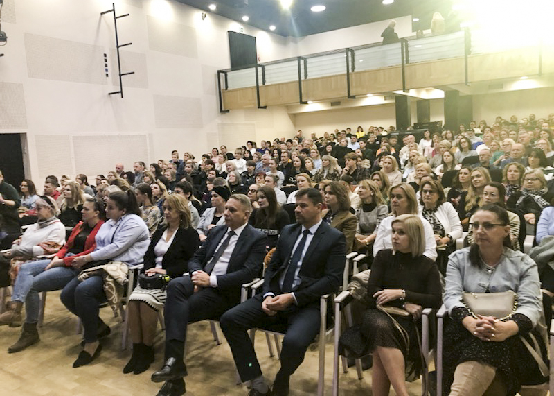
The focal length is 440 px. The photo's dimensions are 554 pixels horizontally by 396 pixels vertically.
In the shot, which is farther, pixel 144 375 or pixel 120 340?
pixel 120 340

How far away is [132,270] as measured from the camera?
335cm

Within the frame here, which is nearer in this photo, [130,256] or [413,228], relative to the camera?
[413,228]

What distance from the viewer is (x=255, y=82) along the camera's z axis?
13.3 meters

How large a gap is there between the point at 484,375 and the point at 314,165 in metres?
5.89

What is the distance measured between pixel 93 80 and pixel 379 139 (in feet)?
23.8

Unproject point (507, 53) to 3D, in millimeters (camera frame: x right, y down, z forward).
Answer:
(4944, -3083, 9375)

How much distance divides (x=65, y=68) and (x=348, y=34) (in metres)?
11.0

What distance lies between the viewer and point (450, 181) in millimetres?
5227

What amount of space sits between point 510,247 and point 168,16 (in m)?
12.5

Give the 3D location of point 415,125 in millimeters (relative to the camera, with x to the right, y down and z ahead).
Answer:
(4064, -2118, 12883)

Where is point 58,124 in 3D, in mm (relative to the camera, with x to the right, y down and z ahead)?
(-4981, -1673, 9984)

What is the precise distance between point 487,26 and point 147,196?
8869mm

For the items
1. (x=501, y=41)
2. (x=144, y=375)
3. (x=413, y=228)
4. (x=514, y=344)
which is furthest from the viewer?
(x=501, y=41)

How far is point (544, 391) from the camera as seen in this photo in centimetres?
203

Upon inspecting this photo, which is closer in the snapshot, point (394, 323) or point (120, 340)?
point (394, 323)

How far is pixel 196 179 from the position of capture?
8328mm

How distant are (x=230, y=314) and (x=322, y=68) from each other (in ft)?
34.1

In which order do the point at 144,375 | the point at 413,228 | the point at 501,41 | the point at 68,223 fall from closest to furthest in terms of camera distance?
the point at 413,228
the point at 144,375
the point at 68,223
the point at 501,41

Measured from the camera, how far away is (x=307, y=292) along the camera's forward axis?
2.52m

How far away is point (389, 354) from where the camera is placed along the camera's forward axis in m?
2.17

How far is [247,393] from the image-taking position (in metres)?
2.62

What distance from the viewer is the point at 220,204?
4.14 metres
